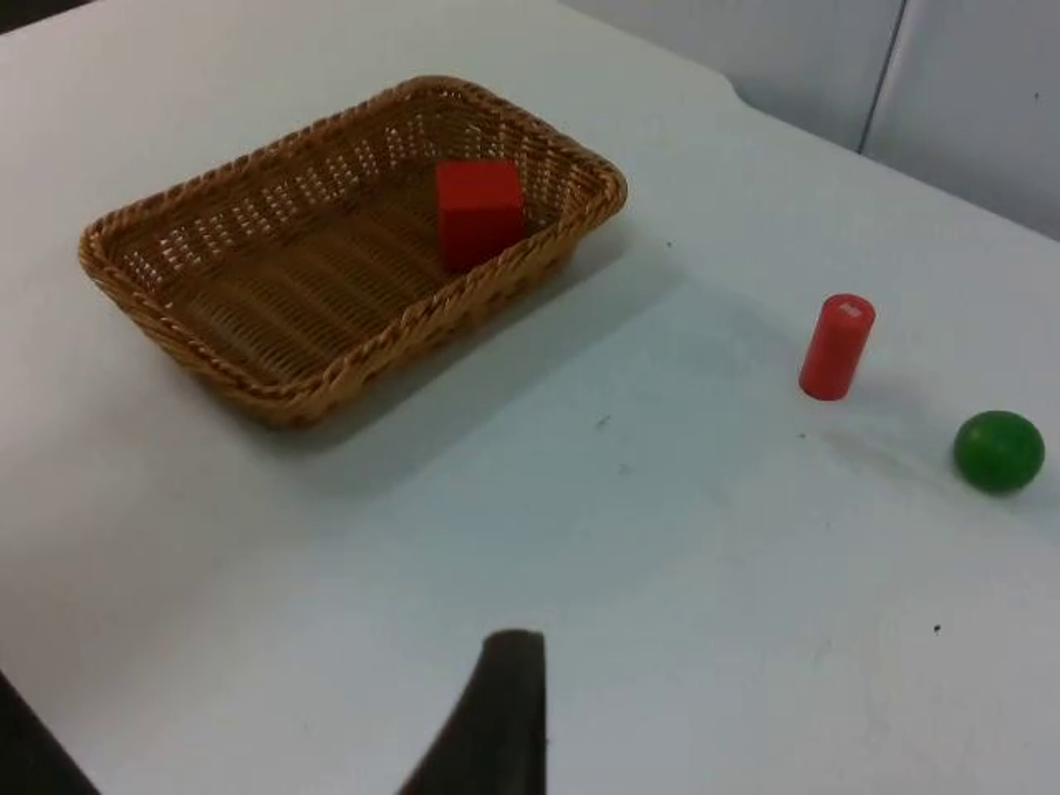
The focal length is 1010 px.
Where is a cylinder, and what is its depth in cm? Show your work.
Position in the image: (837, 346)
Opposite edges: (816, 399), (855, 295)
Size in the image = √((855 - 816)² + (399 - 295)²) = 111 px
Physical size ≈ 6.5 cm
Distance from the camera = focal length · physical size / size in the image = 1010 · 6.5 / 111 = 59.1 cm
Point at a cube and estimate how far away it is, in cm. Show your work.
Position in the image: (482, 209)
Opposite edges: (438, 217), (524, 214)
Size in the image = √((524 - 438)² + (217 - 214)²) = 86 px
Physical size ≈ 5.2 cm
Distance from the camera = focal length · physical size / size in the image = 1010 · 5.2 / 86 = 61.1 cm
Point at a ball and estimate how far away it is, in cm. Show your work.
Position in the image: (997, 452)
Opposite edges: (997, 411), (997, 494)
Size in the image = 494 - 411 = 83 px
Physical size ≈ 4.4 cm
Distance from the camera = focal length · physical size / size in the image = 1010 · 4.4 / 83 = 53.5 cm
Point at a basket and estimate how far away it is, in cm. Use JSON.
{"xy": [449, 317], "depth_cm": 56.3}
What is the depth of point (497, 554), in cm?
51.0
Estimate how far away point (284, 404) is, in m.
0.499
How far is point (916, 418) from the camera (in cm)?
58.5
